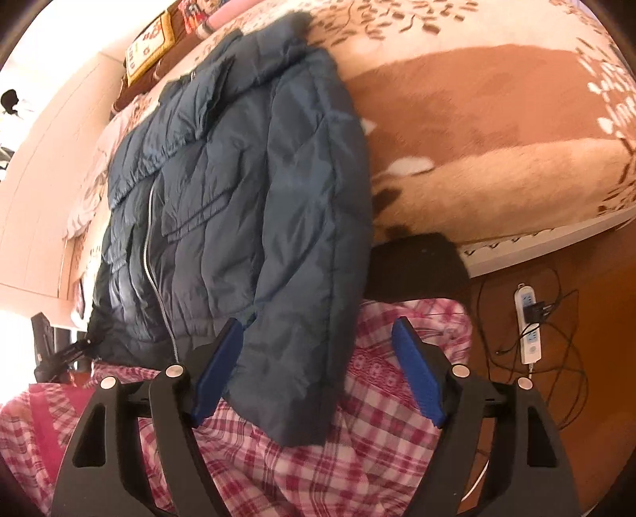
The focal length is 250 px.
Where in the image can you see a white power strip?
(528, 330)

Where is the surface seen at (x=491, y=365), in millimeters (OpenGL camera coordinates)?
(446, -266, -463)

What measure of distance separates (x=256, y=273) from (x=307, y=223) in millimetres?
61

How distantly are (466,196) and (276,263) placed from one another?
14.8cm

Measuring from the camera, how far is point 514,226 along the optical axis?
181 mm

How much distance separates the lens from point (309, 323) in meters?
0.13

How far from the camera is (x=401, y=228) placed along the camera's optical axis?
17.2 cm

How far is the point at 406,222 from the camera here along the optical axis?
170 millimetres

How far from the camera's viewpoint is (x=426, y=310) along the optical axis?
14.0 cm

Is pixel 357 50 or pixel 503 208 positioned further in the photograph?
pixel 357 50

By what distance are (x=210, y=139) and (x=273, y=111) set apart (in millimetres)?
82

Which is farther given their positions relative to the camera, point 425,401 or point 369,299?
point 369,299

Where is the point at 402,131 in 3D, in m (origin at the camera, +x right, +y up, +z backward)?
(0.070, 0.105, -0.172)

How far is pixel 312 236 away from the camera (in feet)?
0.49

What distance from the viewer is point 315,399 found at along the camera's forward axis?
10.7cm

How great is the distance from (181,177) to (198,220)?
7.7cm

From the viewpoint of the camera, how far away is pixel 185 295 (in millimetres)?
229

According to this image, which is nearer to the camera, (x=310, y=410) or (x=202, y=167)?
(x=310, y=410)
